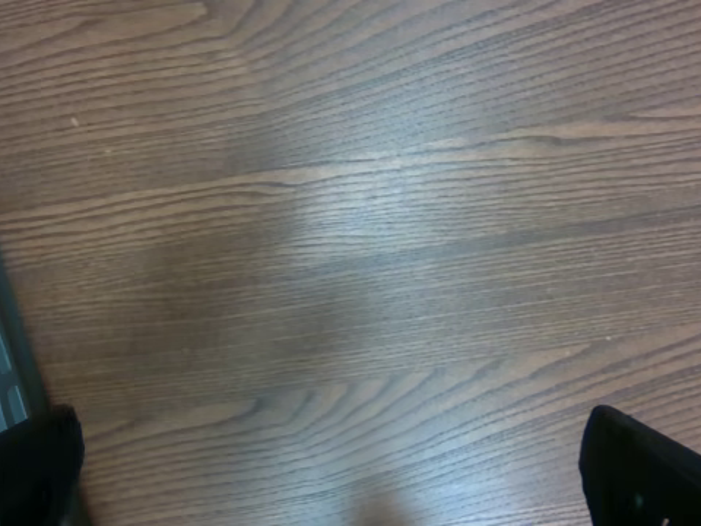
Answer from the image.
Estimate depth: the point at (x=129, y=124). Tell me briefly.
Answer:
Looks like 32.4cm.
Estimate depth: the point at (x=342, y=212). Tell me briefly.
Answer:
Looks like 34.1cm.
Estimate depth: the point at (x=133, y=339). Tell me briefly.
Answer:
Looks like 33.6cm.
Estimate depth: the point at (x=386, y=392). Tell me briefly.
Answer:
Looks like 35.4cm.
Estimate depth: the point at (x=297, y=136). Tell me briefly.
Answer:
Looks like 33.4cm.
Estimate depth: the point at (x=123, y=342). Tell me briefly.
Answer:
Looks like 33.5cm.
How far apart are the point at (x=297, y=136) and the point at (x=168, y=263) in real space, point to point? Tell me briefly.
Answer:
roughly 12.9cm
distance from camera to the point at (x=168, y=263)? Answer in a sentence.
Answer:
It's about 33.4cm away.
